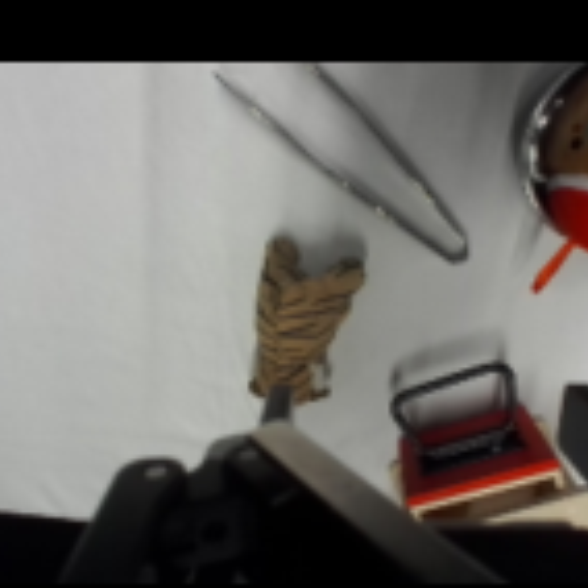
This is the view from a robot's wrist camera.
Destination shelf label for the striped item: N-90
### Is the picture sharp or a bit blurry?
A bit blurry

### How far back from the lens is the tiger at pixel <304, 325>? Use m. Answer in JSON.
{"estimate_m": 0.377}

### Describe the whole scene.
A dark gripper reaches over a pale surface toward a soft brown item with black stripes. Metal tongs lie beyond it, and a red object with a black handle sits to the right. Part of a shiny round metal container holding brown and red things shows at the right edge.

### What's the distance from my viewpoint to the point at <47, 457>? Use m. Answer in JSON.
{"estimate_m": 0.522}

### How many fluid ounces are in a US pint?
16 fluid ounces

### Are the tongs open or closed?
The tongs are open, with their arms spread apart.

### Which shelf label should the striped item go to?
N-90

